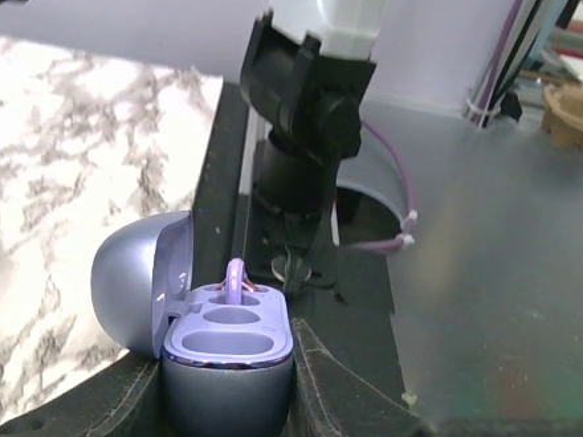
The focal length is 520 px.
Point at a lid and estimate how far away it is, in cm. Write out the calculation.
Location: (142, 264)
Edges: (142, 220), (142, 354)
Size in pixels = 354 - 220 = 134 px
Actual size ≈ 2.7 cm
Depth = focal length * actual size / size in pixels = 520 * 2.7 / 134 = 10.5 cm
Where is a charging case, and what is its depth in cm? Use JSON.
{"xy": [228, 363], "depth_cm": 9.6}
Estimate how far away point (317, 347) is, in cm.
11.7
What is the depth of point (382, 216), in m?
0.47
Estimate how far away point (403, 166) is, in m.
0.54
